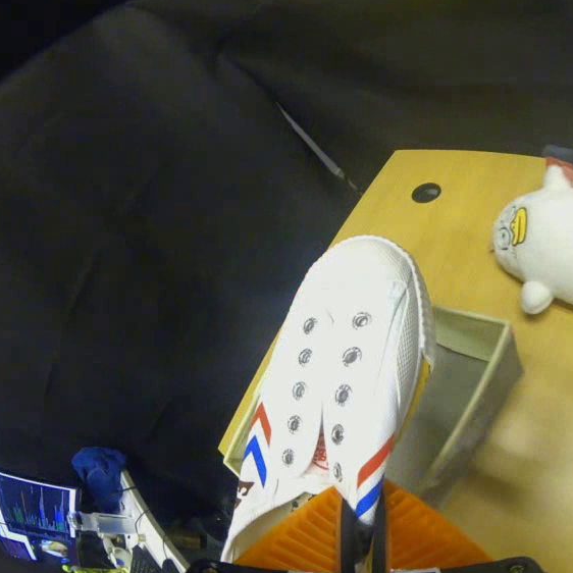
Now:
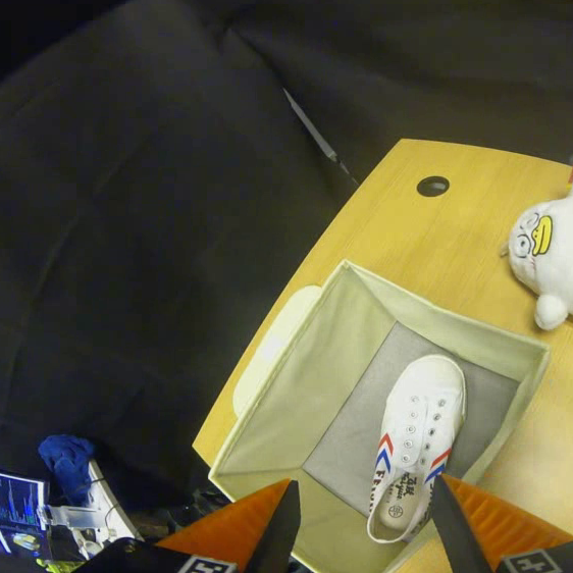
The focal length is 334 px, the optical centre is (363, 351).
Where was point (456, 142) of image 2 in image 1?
[445, 148]
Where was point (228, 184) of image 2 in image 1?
[240, 205]
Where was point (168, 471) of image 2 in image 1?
[198, 482]
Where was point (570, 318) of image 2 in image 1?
[556, 302]
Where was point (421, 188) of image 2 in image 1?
[416, 195]
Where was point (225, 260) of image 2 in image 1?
[244, 277]
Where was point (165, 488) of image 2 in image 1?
[195, 498]
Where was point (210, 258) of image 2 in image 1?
[229, 276]
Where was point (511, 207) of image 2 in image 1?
[497, 205]
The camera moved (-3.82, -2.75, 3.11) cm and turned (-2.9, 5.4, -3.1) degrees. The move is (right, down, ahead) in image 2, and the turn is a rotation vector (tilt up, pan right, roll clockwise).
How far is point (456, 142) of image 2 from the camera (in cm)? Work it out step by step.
Same point in image 1: (445, 148)
Lens distortion: too large to triangulate
Depth by eye ≈ 55.5 cm
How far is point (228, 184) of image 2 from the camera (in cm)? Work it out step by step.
Same point in image 1: (240, 205)
Lens distortion: too large to triangulate
Depth by eye ≈ 69.4 cm
